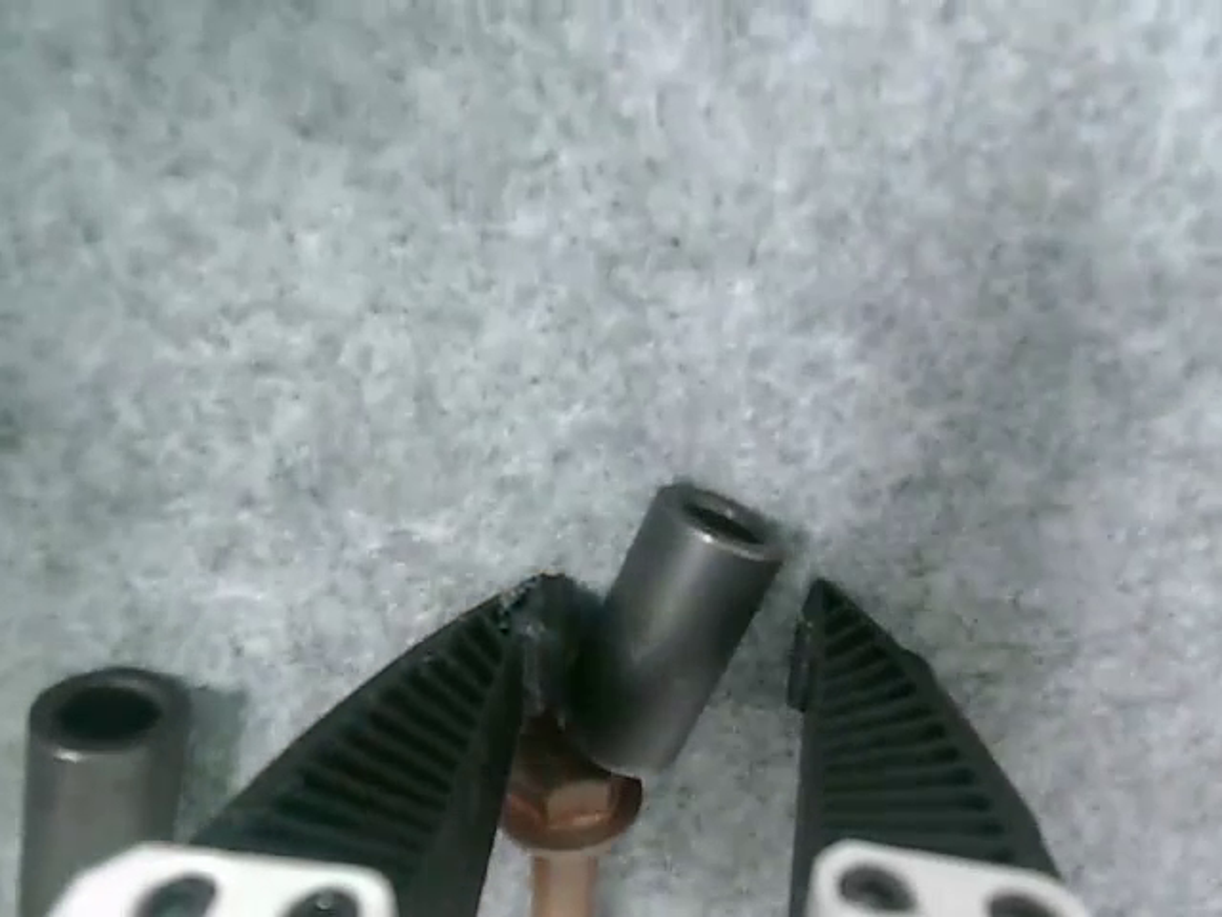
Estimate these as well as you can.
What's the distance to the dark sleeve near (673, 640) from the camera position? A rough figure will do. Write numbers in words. four inches
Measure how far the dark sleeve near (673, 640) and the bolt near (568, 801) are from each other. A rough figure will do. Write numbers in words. one inch
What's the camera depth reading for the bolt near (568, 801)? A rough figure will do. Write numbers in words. four inches
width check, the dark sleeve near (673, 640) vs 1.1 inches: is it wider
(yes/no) no
